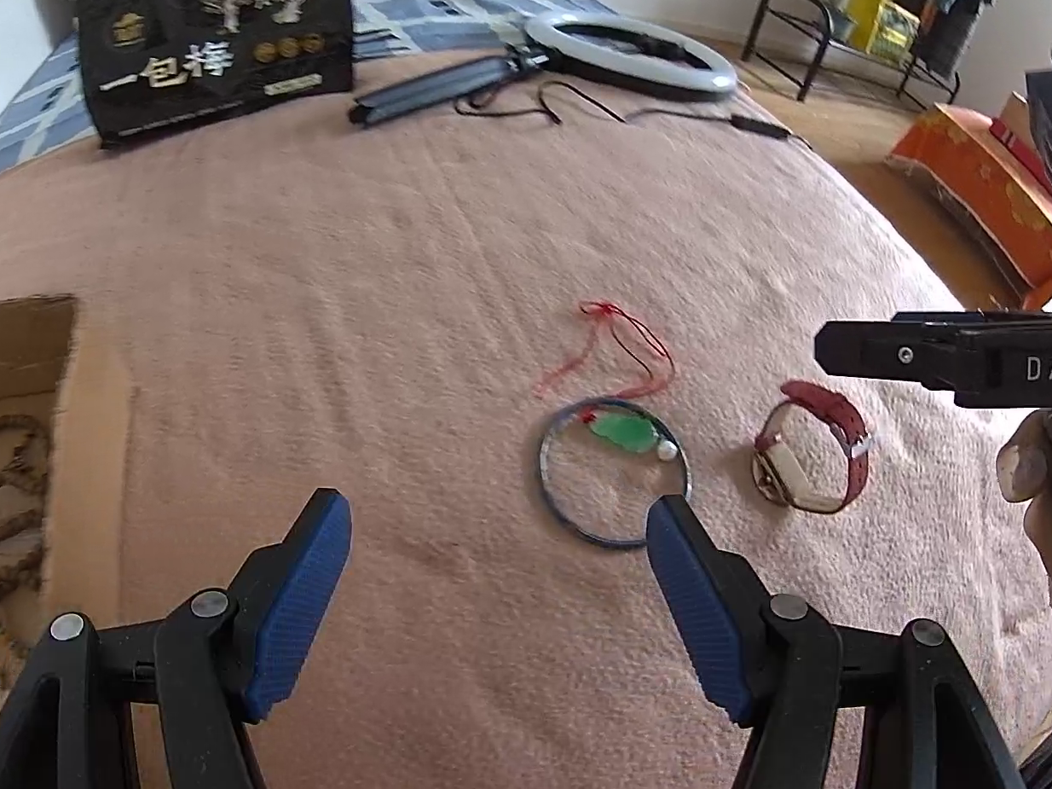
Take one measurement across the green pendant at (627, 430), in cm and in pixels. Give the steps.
True size ≈ 3.2 cm
Edge pixels: (594, 416), (658, 444)
Size in the image = sqrt((658 - 594)^2 + (444 - 416)^2) = 70 px
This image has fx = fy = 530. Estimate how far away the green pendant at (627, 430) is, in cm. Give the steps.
Depth = focal length * true size / size in the image = 530 * 3.2 / 70 = 24.2 cm
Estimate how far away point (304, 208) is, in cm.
30.4
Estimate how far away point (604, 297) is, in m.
0.282
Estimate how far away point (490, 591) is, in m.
0.185
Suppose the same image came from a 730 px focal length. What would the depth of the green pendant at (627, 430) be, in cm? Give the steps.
Depth = focal length * true size / size in the image = 730 * 3.2 / 70 = 33.4 cm
